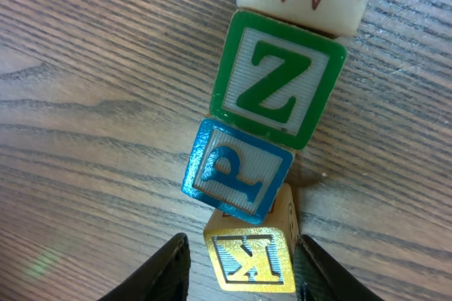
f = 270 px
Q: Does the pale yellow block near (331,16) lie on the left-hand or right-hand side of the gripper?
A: Right.
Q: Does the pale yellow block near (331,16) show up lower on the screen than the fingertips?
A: No.
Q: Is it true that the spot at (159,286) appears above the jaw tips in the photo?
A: No.
